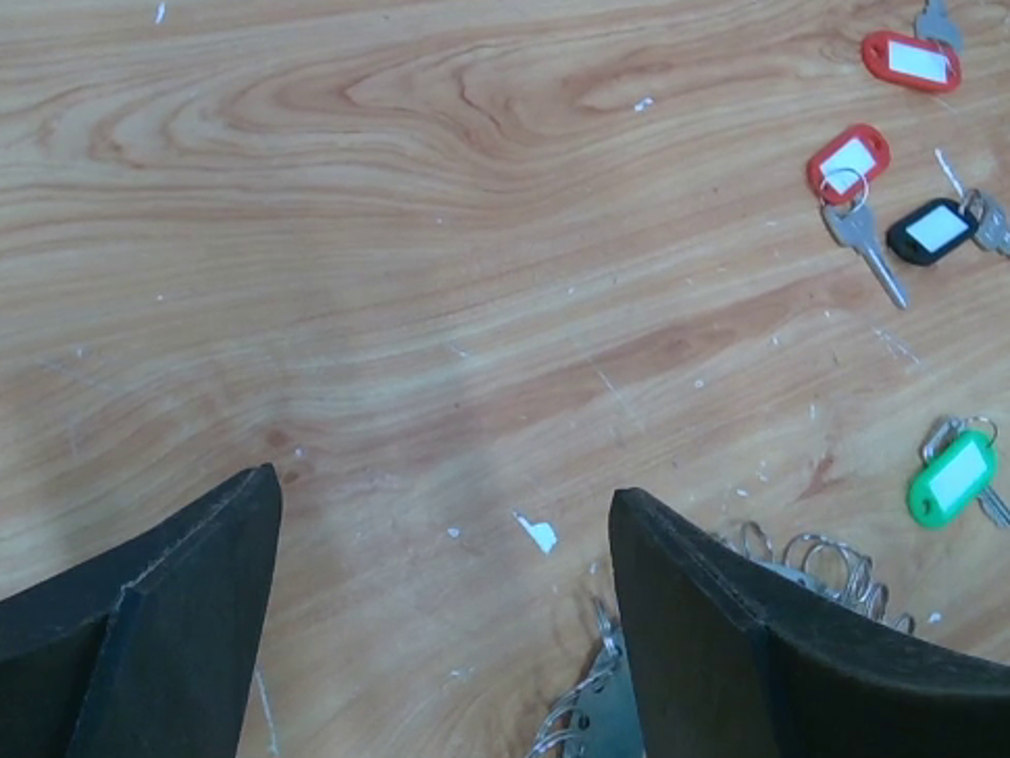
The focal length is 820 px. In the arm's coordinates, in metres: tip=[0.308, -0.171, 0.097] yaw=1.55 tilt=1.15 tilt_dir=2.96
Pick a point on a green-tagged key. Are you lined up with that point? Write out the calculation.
Green-tagged key: pixel (956, 477)
Going straight down, the gripper lands at: (338, 531)
Gap right in the picture ≈ 0.237 m
Gap up in the picture ≈ 0.031 m
Picture right, in the arm's axes = (cos(yaw), sin(yaw)) = (cos(1.55), sin(1.55)) = (0.021, 1.000)
Picture up, in the arm's axes = (-sin(yaw), cos(yaw)) = (-1.000, 0.021)
Move = gap right × picture right + gap up × picture up = 0.237 × (0.021, 1.000) + 0.031 × (-1.000, 0.021) = (-0.026, 0.238) m
New position = tip + move = (0.308, -0.171) + (-0.026, 0.238) = (0.282, 0.067) m
Distance to move = √((-0.026)² + 0.238²) = 0.239 m
Lined up (within 0.02 m)? 0.239 ≥ 0.02, so no
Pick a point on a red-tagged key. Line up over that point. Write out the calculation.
Red-tagged key: pixel (904, 61)
Going straight down, the gripper lands at: (338, 531)
Gap right in the picture ≈ 0.230 m
Gap up in the picture ≈ 0.208 m
Picture right, in the arm's axes = (cos(yaw), sin(yaw)) = (cos(1.55), sin(1.55)) = (0.021, 1.000)
Picture up, in the arm's axes = (-sin(yaw), cos(yaw)) = (-1.000, 0.021)
Move = gap right × picture right + gap up × picture up = 0.230 × (0.021, 1.000) + 0.208 × (-1.000, 0.021) = (-0.203, 0.234) m
New position = tip + move = (0.308, -0.171) + (-0.203, 0.234) = (0.105, 0.063) m
Distance to move = √((-0.203)² + 0.234²) = 0.310 m
Lined up already (within 0.02 m)? 0.310 ≥ 0.02, so no
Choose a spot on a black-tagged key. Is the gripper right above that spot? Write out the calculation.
Black-tagged key: pixel (938, 228)
Going straight down, the gripper lands at: (338, 531)
Gap right in the picture ≈ 0.239 m
Gap up in the picture ≈ 0.134 m
Picture right, in the arm's axes = (cos(yaw), sin(yaw)) = (cos(1.55), sin(1.55)) = (0.021, 1.000)
Picture up, in the arm's axes = (-sin(yaw), cos(yaw)) = (-1.000, 0.021)
Move = gap right × picture right + gap up × picture up = 0.239 × (0.021, 1.000) + 0.134 × (-1.000, 0.021) = (-0.129, 0.242) m
New position = tip + move = (0.308, -0.171) + (-0.129, 0.242) = (0.179, 0.071) m
Distance to move = √((-0.129)² + 0.242²) = 0.274 m
Lined up (within 0.02 m)? 0.274 ≥ 0.02, so no
